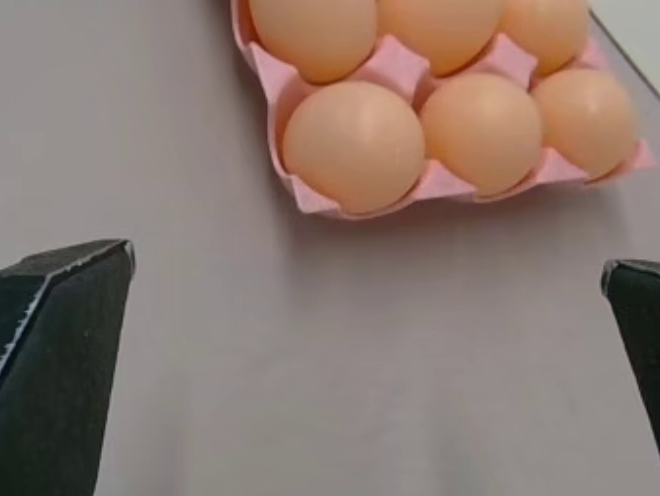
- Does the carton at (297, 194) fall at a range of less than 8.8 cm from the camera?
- No.
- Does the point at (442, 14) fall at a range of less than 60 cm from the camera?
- Yes.
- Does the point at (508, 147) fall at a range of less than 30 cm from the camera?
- Yes.
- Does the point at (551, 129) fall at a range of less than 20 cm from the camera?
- No.
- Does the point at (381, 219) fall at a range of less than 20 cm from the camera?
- No.
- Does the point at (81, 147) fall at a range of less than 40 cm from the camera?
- Yes.
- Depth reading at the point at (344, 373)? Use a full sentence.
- The scene depth at the point at (344, 373) is 21.4 cm.
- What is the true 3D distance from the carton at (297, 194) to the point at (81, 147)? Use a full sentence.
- distance from the carton at (297, 194) to the point at (81, 147) is roughly 6.8 cm
